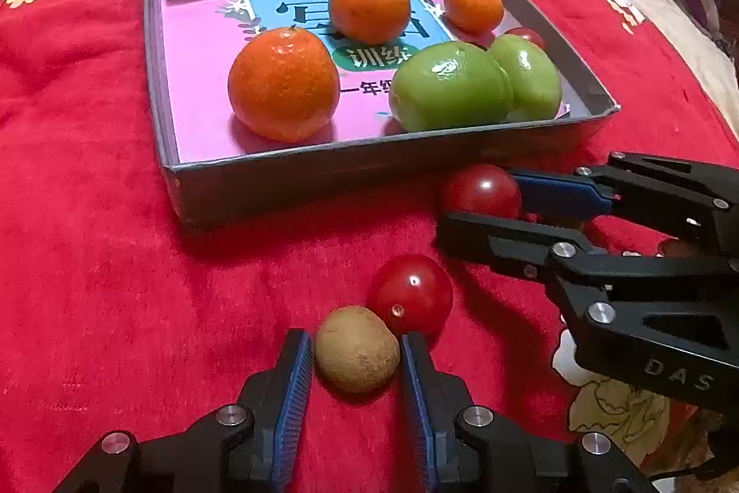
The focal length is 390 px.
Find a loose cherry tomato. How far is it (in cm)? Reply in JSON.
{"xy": [410, 294], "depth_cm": 12.3}
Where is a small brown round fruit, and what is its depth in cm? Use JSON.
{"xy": [358, 357], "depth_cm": 11.0}
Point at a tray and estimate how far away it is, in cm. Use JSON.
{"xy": [367, 161], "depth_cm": 12.8}
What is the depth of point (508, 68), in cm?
16.1
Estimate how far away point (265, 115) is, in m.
0.12
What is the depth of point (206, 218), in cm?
12.6
